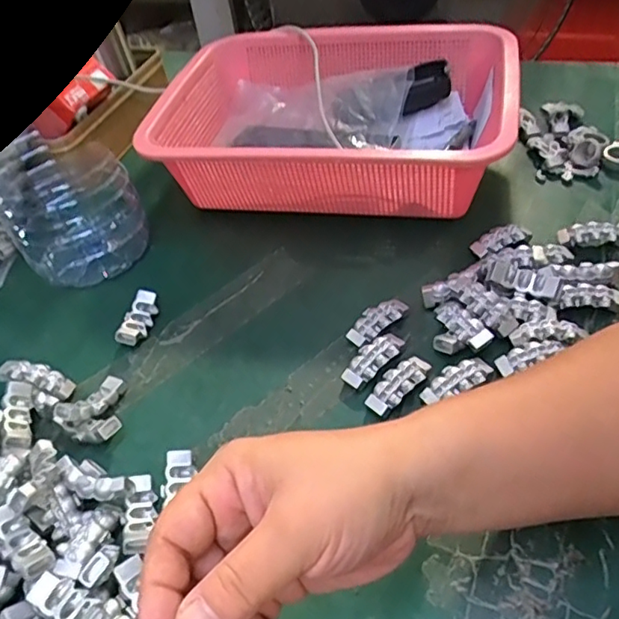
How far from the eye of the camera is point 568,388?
0.268 meters

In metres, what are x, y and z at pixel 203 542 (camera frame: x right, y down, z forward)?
(-0.040, 0.089, 0.222)

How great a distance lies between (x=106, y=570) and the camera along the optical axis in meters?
0.291

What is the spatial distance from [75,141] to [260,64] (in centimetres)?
20.1

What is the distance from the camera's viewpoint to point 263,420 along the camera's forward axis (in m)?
0.373

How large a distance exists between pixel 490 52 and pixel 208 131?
0.265 metres

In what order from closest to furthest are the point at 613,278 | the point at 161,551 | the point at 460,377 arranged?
the point at 161,551 < the point at 460,377 < the point at 613,278

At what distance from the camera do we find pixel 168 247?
500 mm

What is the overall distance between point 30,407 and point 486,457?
0.965ft

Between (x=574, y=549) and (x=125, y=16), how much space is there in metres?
2.300

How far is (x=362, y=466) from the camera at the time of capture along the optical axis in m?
0.222

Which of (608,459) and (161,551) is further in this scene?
(608,459)

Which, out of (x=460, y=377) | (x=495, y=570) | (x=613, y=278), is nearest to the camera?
(x=495, y=570)

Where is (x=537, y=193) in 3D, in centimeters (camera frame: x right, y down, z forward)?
(19.3, -9.8, 49.2)

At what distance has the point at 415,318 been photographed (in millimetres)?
412

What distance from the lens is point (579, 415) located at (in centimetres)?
25.7

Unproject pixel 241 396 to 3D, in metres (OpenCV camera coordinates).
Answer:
(-0.045, 0.058, 0.386)

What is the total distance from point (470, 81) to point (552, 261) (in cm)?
22.1

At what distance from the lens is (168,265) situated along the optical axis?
1.581ft

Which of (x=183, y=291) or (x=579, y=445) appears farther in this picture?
(x=183, y=291)

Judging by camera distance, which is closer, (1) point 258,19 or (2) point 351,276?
(2) point 351,276

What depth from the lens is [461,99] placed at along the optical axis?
1.835 feet

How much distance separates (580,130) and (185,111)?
1.167 ft
